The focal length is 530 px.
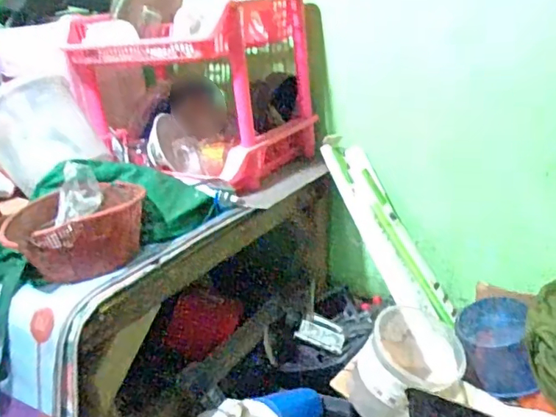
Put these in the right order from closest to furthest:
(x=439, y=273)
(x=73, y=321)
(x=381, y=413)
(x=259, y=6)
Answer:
(x=73, y=321) < (x=381, y=413) < (x=259, y=6) < (x=439, y=273)

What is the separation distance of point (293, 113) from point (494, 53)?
42.4 centimetres

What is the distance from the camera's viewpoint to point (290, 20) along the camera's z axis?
3.584 ft

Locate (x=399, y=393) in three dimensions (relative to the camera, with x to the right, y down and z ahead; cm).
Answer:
(20.9, 31.7, 90.4)

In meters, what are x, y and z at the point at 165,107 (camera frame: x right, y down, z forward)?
(-0.248, -0.221, 1.171)

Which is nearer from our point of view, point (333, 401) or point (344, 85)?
point (333, 401)

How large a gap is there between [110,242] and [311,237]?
591 mm

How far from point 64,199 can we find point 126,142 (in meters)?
0.427

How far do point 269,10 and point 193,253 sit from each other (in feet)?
1.740

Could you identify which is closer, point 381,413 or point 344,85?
point 381,413

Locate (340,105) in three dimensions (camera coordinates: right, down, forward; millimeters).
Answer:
(136, -225, 1163)

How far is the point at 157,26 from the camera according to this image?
3.630ft

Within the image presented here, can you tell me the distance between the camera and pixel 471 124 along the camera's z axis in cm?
111.4

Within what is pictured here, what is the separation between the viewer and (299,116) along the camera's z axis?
3.825 feet

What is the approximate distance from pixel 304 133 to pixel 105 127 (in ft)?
1.481

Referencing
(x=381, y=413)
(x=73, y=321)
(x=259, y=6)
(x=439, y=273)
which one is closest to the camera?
(x=73, y=321)

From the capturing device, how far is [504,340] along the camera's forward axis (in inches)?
38.82

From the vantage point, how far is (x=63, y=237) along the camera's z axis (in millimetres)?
741

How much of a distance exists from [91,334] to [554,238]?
36.10 inches

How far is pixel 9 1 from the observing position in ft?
3.670

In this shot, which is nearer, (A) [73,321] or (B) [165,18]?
(A) [73,321]

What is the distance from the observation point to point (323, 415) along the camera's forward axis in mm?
1032

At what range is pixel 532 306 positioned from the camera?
977 mm
